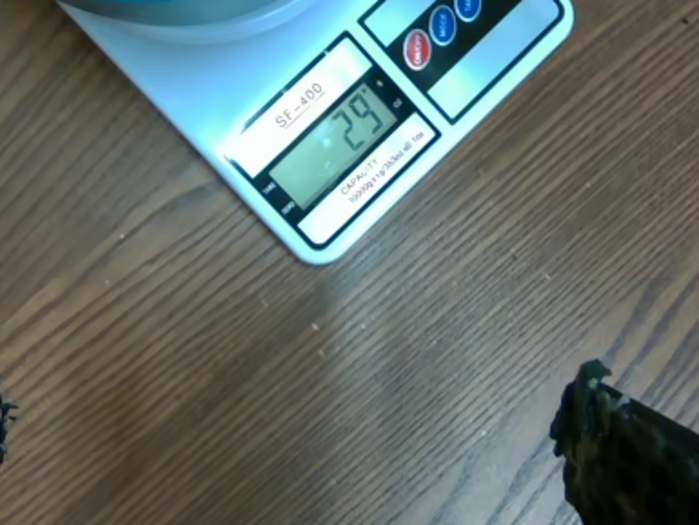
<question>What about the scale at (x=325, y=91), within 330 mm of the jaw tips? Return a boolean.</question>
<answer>True</answer>
